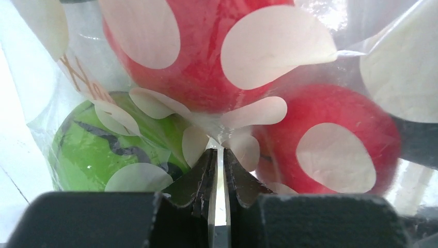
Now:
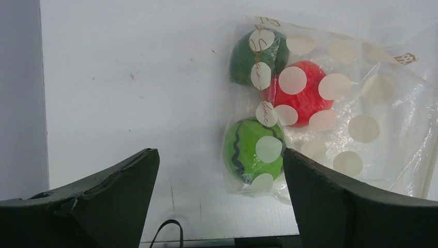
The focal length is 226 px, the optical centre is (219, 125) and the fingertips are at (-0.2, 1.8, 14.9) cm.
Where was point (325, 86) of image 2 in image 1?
[240, 57]
